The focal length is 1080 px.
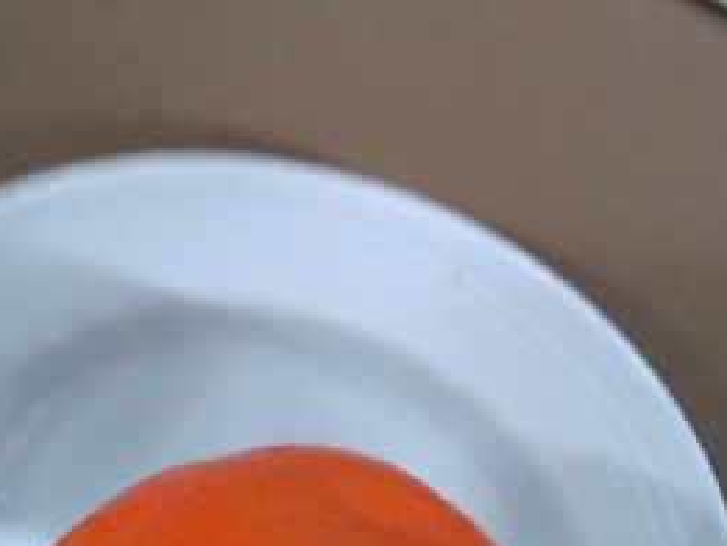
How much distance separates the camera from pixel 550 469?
0.225m

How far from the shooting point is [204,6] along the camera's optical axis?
0.729ft

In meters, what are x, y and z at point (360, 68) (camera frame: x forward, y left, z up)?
(0.224, 0.001, 0.042)

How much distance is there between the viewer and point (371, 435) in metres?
0.237

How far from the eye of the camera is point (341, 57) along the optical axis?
22.4 centimetres

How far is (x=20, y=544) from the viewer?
24.8cm

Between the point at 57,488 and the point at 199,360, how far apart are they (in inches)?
1.85

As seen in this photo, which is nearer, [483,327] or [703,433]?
[483,327]

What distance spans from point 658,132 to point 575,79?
2.0 centimetres

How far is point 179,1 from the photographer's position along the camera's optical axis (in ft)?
0.729

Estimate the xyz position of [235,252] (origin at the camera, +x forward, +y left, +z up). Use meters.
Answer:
(0.217, 0.026, 0.004)

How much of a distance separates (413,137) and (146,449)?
91 mm

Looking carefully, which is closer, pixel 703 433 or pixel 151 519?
pixel 151 519

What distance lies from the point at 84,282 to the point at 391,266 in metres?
0.063

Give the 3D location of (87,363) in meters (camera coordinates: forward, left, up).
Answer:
(0.233, 0.060, -0.020)

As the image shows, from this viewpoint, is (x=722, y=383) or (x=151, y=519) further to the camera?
(x=722, y=383)

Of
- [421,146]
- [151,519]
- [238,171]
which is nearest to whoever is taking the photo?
[151,519]

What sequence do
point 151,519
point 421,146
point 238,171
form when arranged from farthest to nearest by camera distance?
point 421,146
point 238,171
point 151,519

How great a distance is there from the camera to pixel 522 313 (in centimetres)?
21.3

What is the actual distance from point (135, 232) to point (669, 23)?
11.4 centimetres

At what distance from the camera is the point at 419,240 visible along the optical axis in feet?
0.695

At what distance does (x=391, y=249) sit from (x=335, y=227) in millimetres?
12

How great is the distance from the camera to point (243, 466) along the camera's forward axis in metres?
0.142
